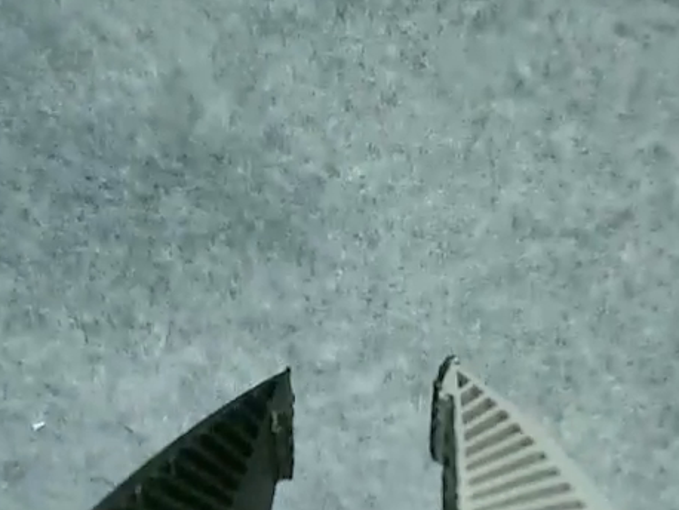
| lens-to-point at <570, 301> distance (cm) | 16.7 |
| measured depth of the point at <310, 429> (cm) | 17.0 |
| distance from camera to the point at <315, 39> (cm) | 17.0 |
